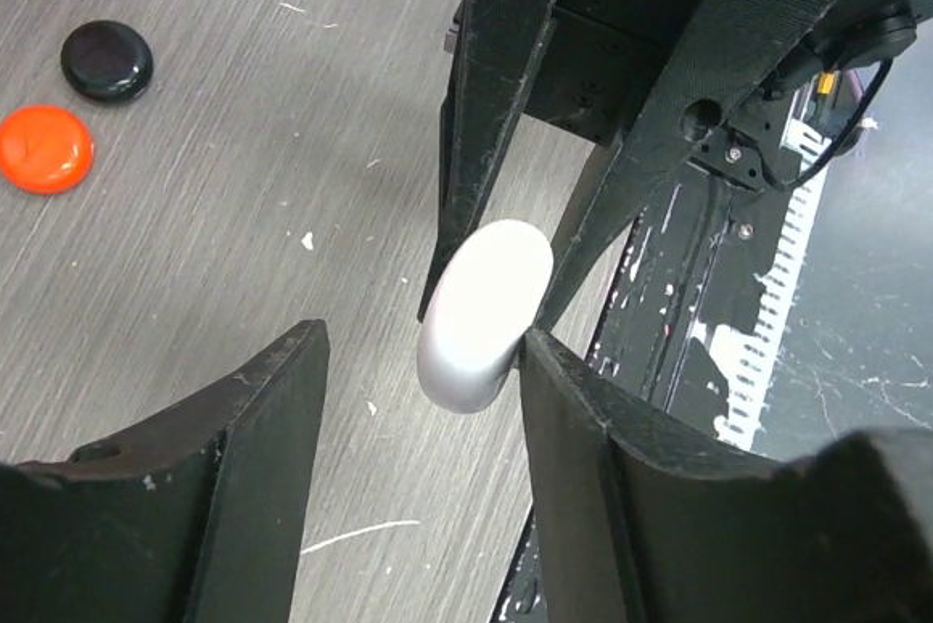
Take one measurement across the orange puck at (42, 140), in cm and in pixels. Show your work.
Real size ≈ 4.8 cm
Opposite edges: (42, 107), (42, 193)
Apparent size = 193 − 107 = 86 px
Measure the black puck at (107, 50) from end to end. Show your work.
Real size ≈ 4.7 cm
Opposite edges: (107, 21), (107, 102)
Apparent size = 102 − 21 = 81 px
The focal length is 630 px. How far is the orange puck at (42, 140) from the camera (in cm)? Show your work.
Depth = focal length × real size ÷ apparent size = 630 × 4.8 ÷ 86 = 35.2 cm
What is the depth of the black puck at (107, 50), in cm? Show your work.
Depth = focal length × real size ÷ apparent size = 630 × 4.7 ÷ 81 = 36.6 cm
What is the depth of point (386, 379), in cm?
37.8
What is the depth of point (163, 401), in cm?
35.1
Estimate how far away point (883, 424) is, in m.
0.443
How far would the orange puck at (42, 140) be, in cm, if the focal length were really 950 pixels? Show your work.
Depth = focal length × real size ÷ apparent size = 950 × 4.8 ÷ 86 = 53.0 cm
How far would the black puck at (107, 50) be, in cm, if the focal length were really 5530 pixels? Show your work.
Depth = focal length × real size ÷ apparent size = 5530 × 4.7 ÷ 81 = 320.9 cm
